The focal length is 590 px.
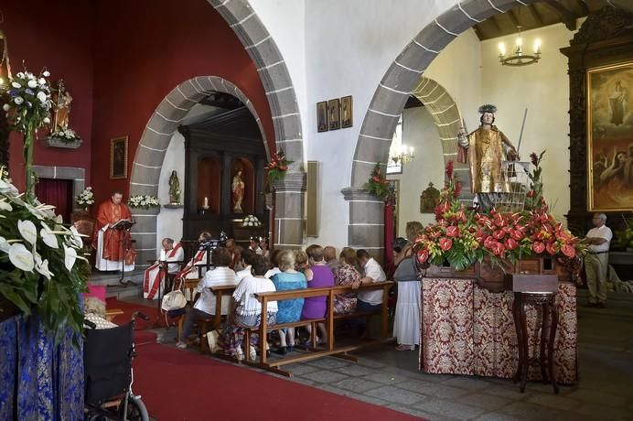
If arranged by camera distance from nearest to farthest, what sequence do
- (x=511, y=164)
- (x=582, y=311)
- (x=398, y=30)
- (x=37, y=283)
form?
(x=37, y=283)
(x=511, y=164)
(x=398, y=30)
(x=582, y=311)

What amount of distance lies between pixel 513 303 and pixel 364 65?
13.8 ft

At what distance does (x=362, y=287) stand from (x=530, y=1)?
361 cm

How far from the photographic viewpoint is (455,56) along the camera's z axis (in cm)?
1167

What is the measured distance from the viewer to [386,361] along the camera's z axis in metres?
5.79

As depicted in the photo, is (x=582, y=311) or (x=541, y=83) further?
(x=541, y=83)

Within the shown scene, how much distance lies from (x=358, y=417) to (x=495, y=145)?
320 cm

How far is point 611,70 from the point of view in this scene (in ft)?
35.3

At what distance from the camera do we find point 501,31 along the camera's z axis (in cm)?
1205

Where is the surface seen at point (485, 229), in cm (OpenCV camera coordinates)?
(148, 16, 513)

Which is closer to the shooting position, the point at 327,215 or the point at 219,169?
the point at 327,215

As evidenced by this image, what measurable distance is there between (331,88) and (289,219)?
1.97 metres

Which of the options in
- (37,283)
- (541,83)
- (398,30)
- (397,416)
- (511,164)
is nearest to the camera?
(37,283)

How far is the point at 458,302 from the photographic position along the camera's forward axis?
5.20 m

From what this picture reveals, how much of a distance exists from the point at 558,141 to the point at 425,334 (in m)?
7.69

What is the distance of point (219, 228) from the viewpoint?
13.4 metres

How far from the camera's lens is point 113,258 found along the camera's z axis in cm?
1109

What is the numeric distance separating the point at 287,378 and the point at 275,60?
487cm

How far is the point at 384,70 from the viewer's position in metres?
7.71

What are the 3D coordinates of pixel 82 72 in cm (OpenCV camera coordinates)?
(-526, -310, 1319)

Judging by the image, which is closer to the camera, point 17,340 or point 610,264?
point 17,340

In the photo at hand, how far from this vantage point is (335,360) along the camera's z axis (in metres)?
5.88

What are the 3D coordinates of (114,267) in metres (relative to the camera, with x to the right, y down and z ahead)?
(-3.85, 1.09, 11.19)
